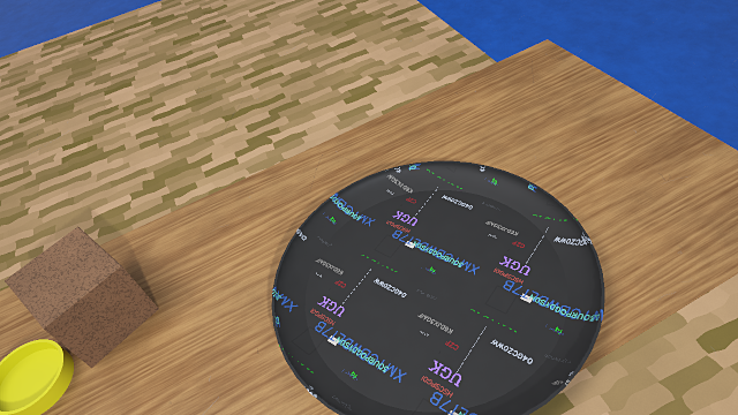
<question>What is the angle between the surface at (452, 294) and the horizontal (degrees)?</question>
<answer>0</answer>
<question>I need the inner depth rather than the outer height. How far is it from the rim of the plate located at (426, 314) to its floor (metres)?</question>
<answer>0.014</answer>
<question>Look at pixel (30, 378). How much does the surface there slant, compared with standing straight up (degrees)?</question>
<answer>90</answer>
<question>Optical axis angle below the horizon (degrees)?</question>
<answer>46</answer>
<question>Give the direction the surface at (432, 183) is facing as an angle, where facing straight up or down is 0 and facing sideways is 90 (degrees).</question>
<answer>24</answer>
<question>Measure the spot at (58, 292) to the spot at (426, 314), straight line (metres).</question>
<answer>0.250</answer>
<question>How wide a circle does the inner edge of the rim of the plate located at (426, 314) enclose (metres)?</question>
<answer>0.221</answer>
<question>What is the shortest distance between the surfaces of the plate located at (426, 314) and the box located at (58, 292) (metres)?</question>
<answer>0.096</answer>
